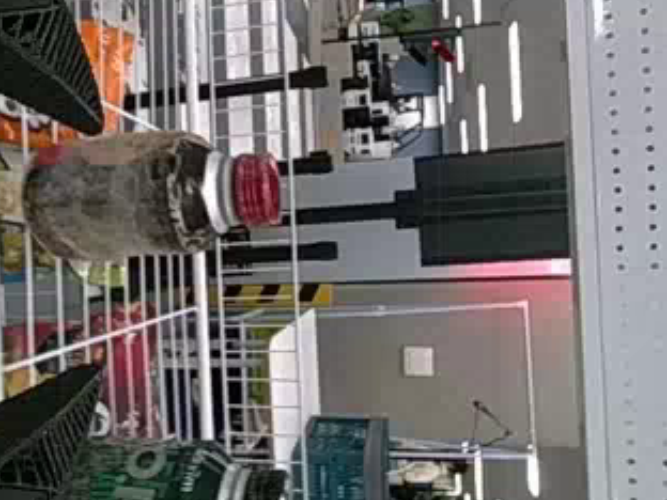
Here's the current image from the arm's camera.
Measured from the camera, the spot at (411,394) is 208.6 centimeters away.
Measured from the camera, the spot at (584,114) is 40.6 centimeters away.
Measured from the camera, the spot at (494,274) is 203.8 centimeters away.
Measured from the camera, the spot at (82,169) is 21.9 centimeters away.
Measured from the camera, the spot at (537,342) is 200.8 centimeters away.
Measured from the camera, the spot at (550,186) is 134.0 centimeters away.
